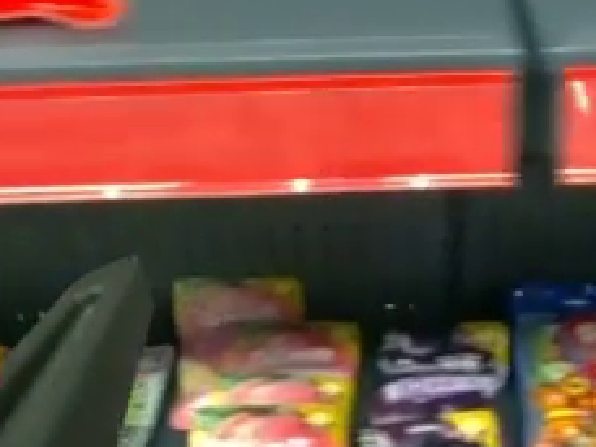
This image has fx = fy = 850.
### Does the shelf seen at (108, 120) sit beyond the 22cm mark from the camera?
Yes.

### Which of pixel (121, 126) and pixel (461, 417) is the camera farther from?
pixel (461, 417)

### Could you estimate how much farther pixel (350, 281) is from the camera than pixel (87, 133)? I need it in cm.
43.7

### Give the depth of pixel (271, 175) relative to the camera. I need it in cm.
31.8

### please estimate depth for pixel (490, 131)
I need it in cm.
30.5

